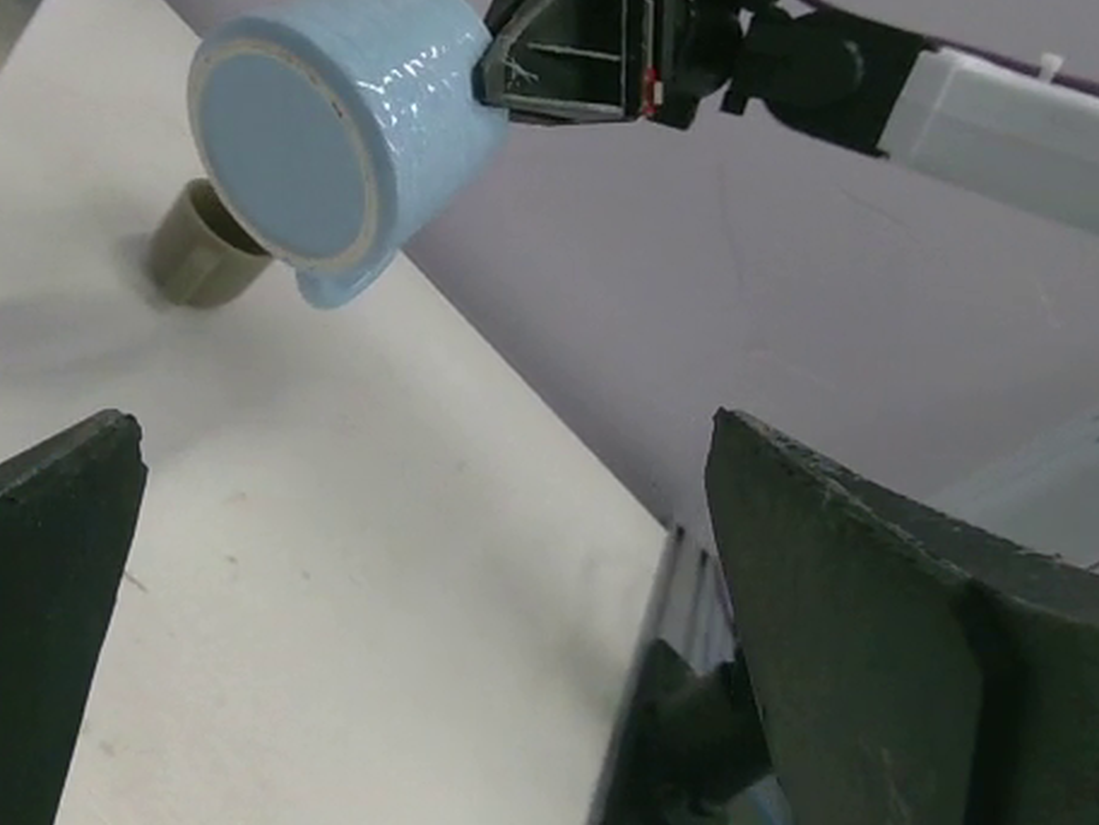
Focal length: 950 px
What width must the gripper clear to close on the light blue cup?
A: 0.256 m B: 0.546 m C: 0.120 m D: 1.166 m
C
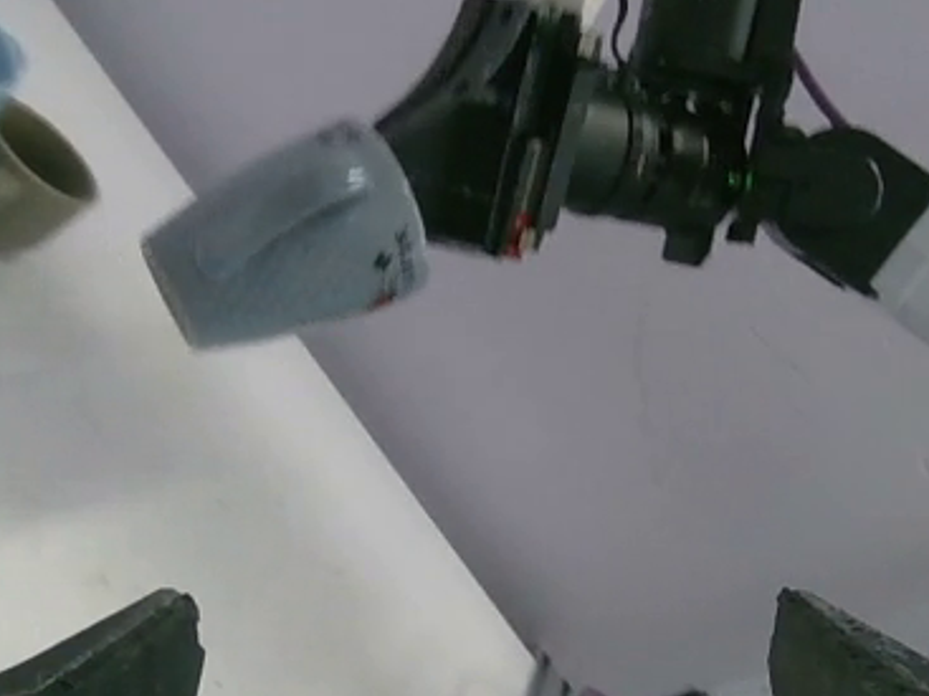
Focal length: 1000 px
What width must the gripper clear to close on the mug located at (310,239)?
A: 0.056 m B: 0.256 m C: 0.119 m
A
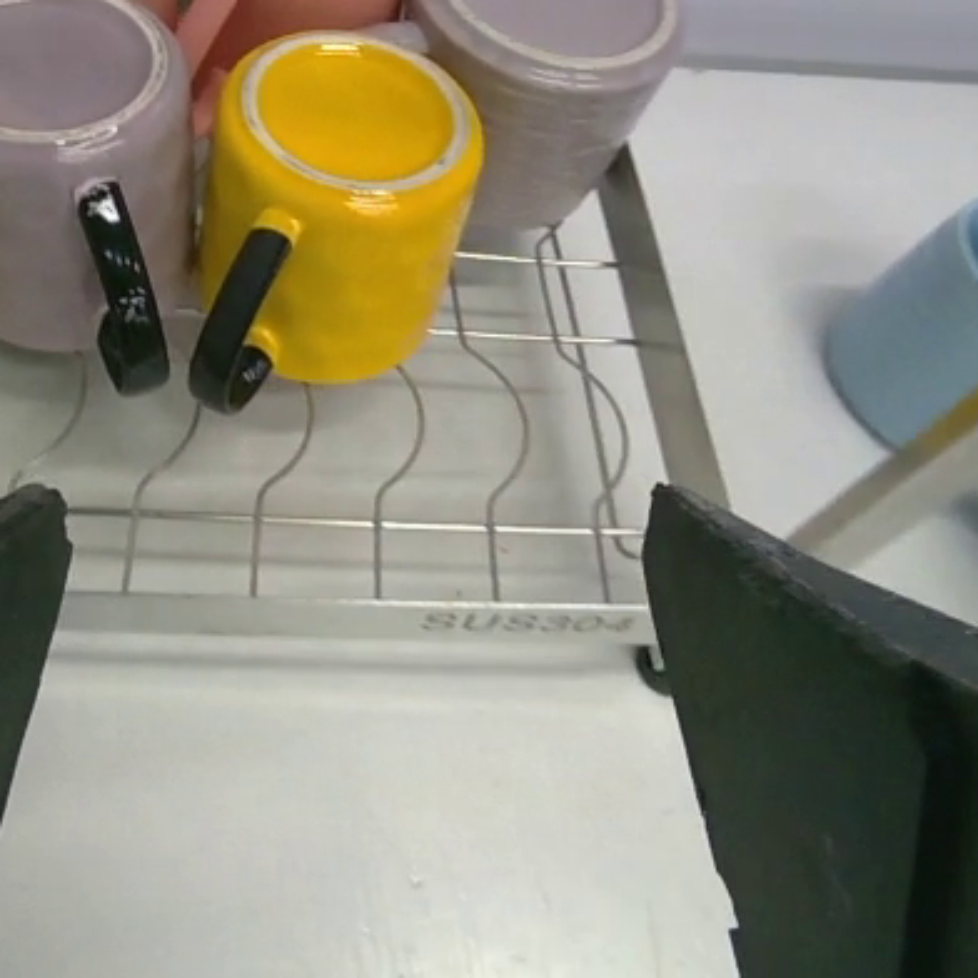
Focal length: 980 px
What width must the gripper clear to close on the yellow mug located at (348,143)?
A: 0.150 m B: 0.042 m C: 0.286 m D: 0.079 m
D
